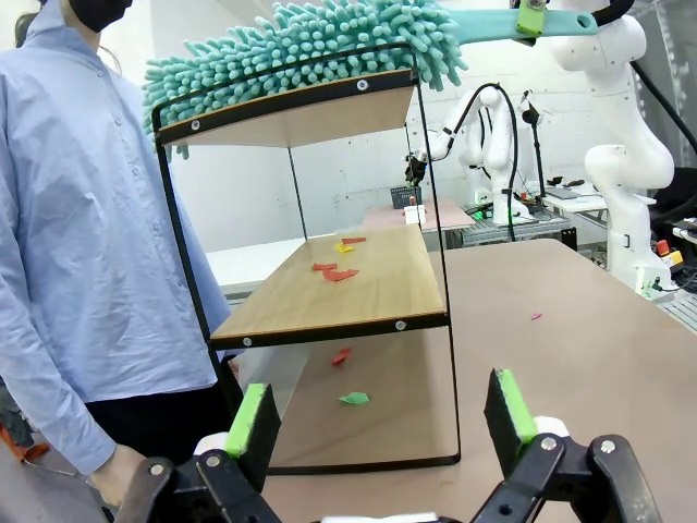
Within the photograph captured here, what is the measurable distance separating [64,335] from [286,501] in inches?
12.14

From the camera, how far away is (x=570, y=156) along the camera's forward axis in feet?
10.927

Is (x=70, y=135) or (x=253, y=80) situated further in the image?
(x=70, y=135)

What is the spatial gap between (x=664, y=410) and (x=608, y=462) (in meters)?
0.377

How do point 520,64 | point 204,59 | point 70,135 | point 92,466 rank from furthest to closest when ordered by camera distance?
1. point 520,64
2. point 70,135
3. point 92,466
4. point 204,59

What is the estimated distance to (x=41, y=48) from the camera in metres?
0.333

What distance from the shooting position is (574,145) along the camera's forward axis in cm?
330.1

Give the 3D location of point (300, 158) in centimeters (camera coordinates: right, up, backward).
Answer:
(-45.3, 101.5, -356.6)

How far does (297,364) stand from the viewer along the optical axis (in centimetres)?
65.7

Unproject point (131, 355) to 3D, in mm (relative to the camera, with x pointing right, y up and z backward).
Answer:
(-266, -108, -424)

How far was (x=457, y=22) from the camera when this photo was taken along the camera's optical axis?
272mm

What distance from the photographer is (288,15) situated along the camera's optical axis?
273 mm

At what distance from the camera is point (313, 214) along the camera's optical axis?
12.039 feet

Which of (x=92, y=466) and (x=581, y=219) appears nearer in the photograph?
(x=92, y=466)

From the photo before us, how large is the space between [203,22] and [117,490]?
9.472 feet

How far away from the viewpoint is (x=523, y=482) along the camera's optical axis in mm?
75

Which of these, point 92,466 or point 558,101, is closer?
point 92,466

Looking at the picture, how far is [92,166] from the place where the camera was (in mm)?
383

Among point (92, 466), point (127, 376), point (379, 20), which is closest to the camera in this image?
point (379, 20)

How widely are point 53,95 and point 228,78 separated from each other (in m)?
0.261

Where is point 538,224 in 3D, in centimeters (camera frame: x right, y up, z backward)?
(96.1, 21.5, -183.3)

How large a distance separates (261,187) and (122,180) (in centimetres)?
274.1

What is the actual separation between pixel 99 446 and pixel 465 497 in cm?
37.4
